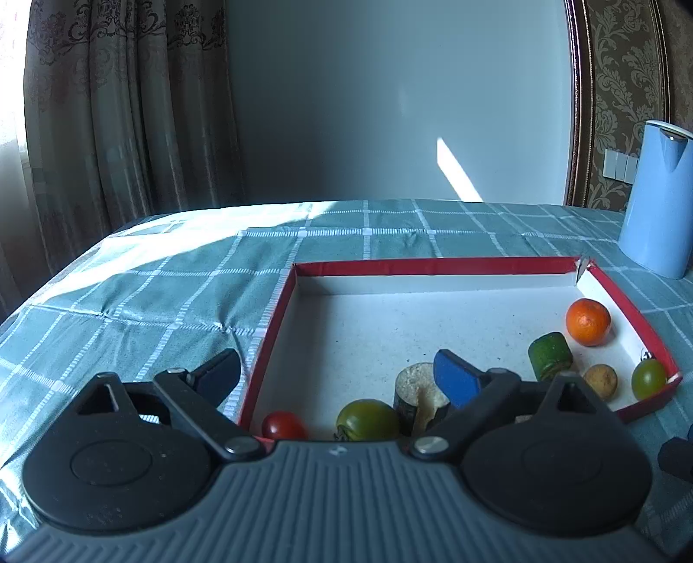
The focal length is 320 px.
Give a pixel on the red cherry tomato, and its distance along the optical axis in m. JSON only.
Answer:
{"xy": [283, 425], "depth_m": 0.156}

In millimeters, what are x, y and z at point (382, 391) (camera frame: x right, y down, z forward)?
(30, 77, 202)

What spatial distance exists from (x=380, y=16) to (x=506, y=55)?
1.372 feet

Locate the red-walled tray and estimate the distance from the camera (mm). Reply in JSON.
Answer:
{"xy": [433, 265], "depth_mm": 291}

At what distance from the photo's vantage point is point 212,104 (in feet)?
3.36

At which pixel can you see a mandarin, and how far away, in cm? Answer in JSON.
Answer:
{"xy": [588, 322], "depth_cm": 20.0}

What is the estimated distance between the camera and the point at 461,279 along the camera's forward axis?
0.29 m

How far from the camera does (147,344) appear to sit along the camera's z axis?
24.8cm

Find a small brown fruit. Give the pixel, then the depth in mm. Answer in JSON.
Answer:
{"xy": [600, 380], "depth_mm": 155}

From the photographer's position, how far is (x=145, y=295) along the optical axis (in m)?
0.32

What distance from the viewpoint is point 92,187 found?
64.5cm

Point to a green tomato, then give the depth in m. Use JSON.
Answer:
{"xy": [368, 419], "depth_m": 0.153}

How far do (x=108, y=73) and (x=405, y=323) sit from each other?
0.88 m

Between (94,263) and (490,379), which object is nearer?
(490,379)

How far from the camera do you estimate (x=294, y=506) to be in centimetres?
4.4

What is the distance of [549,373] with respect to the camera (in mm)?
180

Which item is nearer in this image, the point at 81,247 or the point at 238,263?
the point at 238,263

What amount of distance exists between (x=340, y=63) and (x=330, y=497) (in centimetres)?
114.1

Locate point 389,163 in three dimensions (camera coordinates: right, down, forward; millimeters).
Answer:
(174, -370, 1027)

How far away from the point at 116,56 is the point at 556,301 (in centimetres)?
101.9

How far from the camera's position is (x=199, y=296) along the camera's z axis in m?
0.31

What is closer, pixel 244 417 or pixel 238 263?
pixel 244 417
